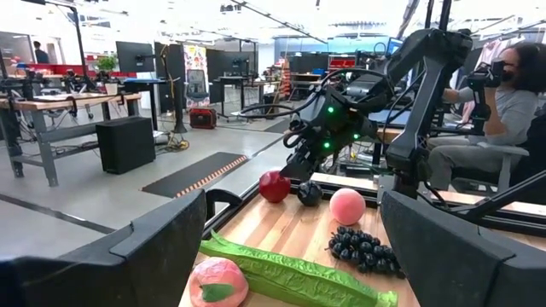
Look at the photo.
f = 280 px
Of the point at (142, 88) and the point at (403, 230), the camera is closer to the point at (403, 230).
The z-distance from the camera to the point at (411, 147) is 1.9 ft.
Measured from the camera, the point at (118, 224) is 7.1 ft away.
